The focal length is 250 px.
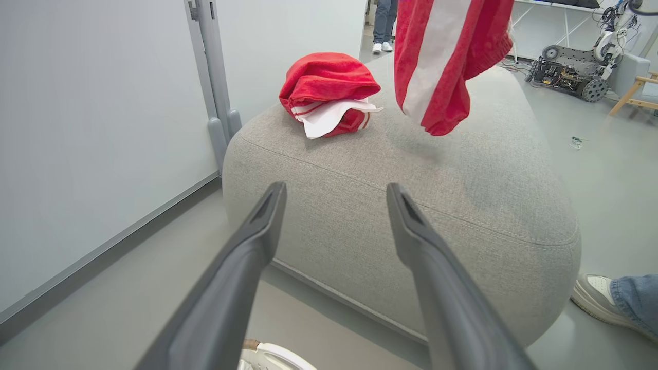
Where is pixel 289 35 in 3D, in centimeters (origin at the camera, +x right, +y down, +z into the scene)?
(-12.9, -46.0, 81.0)

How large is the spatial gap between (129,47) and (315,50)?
2.176 feet

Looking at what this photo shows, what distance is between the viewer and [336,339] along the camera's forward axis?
461 millimetres

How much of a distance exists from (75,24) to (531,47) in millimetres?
3687

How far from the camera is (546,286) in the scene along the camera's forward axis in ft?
0.90

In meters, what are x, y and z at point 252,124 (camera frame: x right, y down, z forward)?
(-0.135, -0.091, 0.437)

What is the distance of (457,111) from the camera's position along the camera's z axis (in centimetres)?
30.6

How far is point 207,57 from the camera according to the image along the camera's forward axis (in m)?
0.60

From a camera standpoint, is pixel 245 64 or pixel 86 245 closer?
pixel 86 245

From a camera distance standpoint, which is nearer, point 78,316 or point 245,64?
point 78,316

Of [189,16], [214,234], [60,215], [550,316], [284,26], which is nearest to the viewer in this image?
[550,316]

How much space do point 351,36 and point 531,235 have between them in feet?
3.86

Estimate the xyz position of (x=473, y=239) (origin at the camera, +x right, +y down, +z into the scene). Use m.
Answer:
(0.170, 0.075, 0.290)

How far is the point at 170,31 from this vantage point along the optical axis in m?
0.50

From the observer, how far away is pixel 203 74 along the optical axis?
1.964ft

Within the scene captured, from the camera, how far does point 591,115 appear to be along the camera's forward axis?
1.74m

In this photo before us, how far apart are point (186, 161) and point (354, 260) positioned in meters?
0.51

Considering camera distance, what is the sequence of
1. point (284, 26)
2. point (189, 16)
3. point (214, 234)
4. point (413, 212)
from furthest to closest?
point (284, 26)
point (214, 234)
point (189, 16)
point (413, 212)

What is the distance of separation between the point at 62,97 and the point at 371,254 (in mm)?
541

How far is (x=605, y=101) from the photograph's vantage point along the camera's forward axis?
6.809ft

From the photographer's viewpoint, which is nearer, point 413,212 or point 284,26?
point 413,212

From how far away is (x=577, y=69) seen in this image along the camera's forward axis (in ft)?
6.55

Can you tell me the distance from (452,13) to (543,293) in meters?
0.33
